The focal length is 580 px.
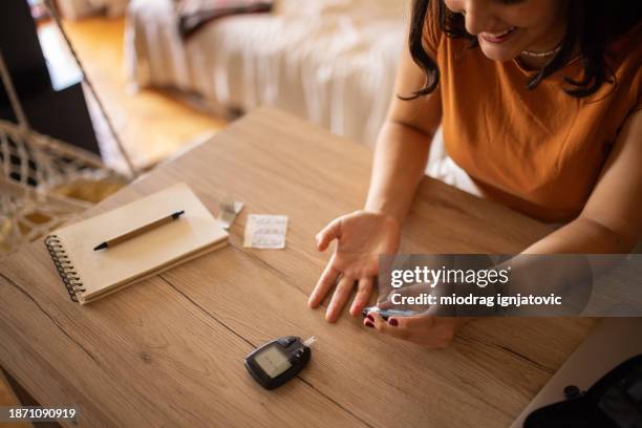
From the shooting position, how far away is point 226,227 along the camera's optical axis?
101cm

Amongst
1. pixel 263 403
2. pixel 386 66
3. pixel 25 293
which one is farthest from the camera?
pixel 386 66

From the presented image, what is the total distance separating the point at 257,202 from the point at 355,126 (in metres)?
1.17

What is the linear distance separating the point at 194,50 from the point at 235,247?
1.77 m

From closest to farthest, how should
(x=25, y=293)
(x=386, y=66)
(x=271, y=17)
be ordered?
(x=25, y=293) → (x=386, y=66) → (x=271, y=17)

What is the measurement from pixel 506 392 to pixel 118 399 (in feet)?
1.70

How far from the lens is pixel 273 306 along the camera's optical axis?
0.88 m

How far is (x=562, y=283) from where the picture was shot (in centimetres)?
88

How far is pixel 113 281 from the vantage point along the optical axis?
2.97 feet

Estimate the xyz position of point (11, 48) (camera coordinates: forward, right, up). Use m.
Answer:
(1.90, -1.02, 0.54)

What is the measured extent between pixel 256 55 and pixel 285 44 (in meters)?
0.14

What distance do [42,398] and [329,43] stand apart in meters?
1.73

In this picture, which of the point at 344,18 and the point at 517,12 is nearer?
the point at 517,12

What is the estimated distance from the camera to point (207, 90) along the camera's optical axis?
2.63 meters

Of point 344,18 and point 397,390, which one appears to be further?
point 344,18

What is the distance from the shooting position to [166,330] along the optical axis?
86 centimetres

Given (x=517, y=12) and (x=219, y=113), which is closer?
(x=517, y=12)

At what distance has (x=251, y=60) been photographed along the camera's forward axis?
7.68 ft

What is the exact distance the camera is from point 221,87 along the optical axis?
2.53m

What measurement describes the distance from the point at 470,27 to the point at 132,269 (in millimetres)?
630

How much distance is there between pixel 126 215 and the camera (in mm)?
1019

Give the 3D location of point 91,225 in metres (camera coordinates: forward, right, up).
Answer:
(1.00, -0.40, -0.02)

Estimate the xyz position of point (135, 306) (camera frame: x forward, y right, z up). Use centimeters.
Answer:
(89, -29, -14)
